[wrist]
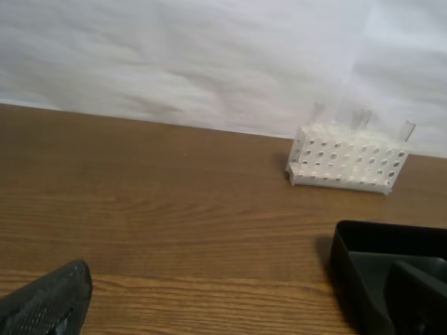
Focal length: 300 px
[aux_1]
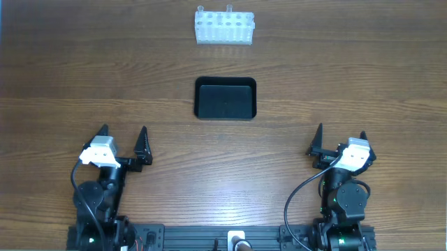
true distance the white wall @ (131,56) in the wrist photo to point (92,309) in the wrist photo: 450 mm
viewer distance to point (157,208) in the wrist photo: 393 mm
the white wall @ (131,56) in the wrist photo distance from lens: 564 mm
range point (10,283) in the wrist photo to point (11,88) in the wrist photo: 459 mm
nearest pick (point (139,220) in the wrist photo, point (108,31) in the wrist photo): point (139,220) in the wrist photo
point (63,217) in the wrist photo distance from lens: 356 mm
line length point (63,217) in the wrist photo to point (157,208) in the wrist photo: 106 mm
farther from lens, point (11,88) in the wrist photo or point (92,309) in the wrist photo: point (11,88) in the wrist photo
